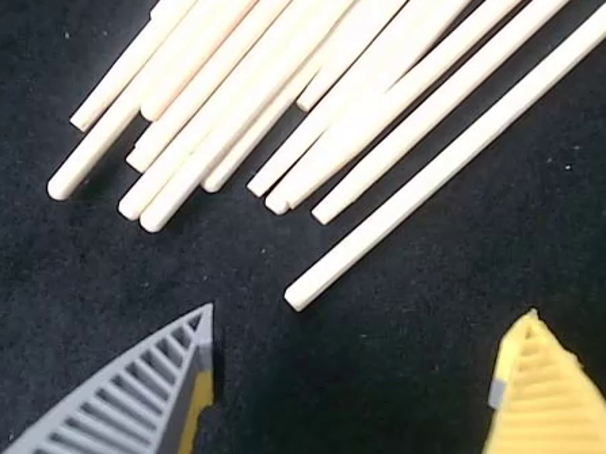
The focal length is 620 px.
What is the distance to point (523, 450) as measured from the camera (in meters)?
0.099

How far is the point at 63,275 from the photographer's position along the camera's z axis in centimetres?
15.4

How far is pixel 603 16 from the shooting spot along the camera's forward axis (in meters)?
0.147

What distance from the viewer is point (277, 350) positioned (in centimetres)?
14.6

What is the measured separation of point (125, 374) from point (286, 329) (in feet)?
0.160

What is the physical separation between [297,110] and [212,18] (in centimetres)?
3.2

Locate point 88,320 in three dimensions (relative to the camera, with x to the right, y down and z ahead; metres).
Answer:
(-0.054, 0.024, 0.151)

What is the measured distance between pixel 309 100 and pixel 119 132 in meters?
0.048

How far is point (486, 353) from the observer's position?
0.464 ft

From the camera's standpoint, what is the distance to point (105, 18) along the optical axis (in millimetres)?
165

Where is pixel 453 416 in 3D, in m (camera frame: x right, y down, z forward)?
(0.033, 0.042, 0.140)

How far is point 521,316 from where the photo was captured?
142mm

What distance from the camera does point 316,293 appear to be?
0.467ft

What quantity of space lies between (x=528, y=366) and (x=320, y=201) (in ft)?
0.192

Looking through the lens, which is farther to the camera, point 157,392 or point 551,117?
point 551,117

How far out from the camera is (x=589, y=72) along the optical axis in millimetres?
150

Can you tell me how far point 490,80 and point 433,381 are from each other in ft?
0.234

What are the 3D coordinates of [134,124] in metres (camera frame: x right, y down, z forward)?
(-0.043, -0.027, 0.156)

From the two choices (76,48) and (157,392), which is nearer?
(157,392)
